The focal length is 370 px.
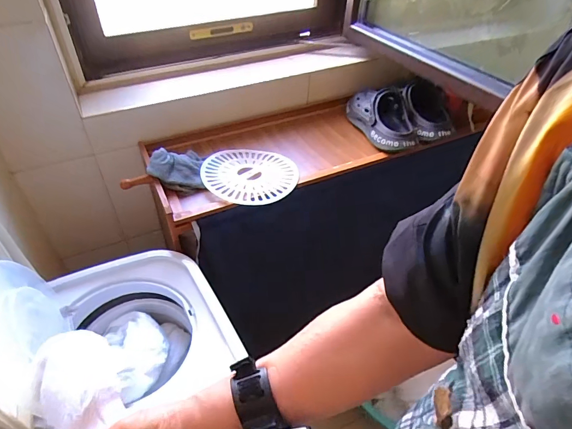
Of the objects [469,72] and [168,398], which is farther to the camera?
[469,72]

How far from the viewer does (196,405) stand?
0.335 metres

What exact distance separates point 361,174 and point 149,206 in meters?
0.610

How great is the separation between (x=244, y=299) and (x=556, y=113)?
68.5 centimetres

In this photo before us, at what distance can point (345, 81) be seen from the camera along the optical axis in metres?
1.117

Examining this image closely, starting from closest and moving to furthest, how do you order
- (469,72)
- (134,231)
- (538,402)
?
(538,402) < (469,72) < (134,231)

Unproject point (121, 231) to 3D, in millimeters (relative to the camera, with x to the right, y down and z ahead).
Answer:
(-494, 52, 1070)

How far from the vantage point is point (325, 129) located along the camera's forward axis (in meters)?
1.040

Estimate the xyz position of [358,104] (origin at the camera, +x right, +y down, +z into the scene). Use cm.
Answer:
(20.4, -31.5, 107.7)

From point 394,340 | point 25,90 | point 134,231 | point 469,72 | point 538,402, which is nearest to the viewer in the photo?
point 538,402

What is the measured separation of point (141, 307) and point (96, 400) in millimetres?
416

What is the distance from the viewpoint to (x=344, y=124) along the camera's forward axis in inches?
41.60

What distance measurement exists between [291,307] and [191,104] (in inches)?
22.05

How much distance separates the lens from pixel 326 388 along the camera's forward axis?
0.326m

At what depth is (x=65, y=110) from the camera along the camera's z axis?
0.792m

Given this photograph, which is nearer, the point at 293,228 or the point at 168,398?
the point at 168,398

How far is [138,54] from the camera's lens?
3.354 feet

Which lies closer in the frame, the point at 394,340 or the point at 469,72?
the point at 394,340

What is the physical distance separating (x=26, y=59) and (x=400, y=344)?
0.838 m

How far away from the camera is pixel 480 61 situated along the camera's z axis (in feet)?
2.719

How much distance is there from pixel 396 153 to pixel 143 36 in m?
0.742

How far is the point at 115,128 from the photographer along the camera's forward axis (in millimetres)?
871

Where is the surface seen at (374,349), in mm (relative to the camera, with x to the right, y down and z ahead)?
(75, 116, 325)
